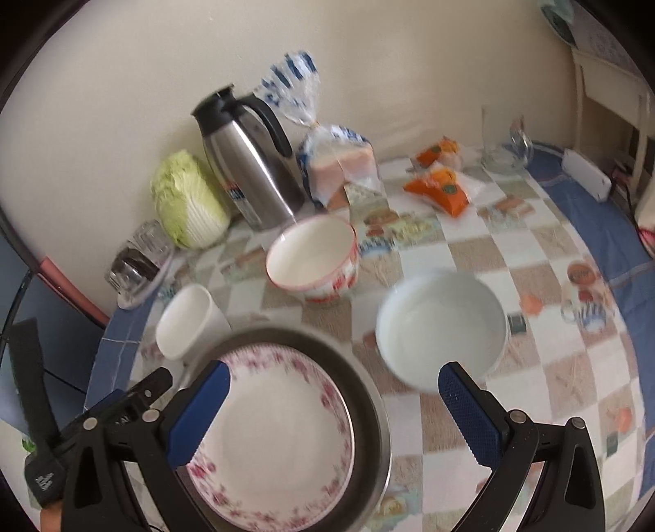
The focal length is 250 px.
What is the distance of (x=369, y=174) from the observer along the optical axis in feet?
1.19

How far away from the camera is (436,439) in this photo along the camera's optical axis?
0.593 feet

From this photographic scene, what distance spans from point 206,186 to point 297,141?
19.2cm

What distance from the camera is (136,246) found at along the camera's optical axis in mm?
536

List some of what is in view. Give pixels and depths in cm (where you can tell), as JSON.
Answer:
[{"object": "white power strip", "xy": [586, 176]}, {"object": "strawberry-patterned bowl", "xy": [311, 258], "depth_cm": 34.1}, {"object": "pink-flowered plate", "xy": [274, 434], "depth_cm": 20.8}, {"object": "pale round bowl", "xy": [442, 323], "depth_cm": 22.1}, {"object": "wide steel basin", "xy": [369, 393], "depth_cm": 17.4}, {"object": "squarish white bowl", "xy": [184, 319], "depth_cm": 34.3}]

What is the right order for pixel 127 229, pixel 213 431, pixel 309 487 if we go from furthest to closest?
pixel 127 229 > pixel 213 431 > pixel 309 487

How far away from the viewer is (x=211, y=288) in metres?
0.41

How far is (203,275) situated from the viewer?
44.6 centimetres

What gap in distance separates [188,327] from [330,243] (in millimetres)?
258

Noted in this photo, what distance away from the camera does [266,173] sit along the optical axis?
1.260 ft

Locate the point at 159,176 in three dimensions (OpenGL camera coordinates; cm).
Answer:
(-32.5, 21.2, -35.6)

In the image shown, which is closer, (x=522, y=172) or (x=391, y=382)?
(x=391, y=382)

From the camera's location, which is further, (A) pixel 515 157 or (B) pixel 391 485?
(A) pixel 515 157

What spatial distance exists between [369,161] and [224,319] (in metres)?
0.31

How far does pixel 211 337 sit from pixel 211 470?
166 mm

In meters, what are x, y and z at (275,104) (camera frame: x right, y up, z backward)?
(-0.086, 0.277, -0.298)

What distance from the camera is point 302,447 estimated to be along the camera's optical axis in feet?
0.64

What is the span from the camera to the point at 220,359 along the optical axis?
9.12 inches
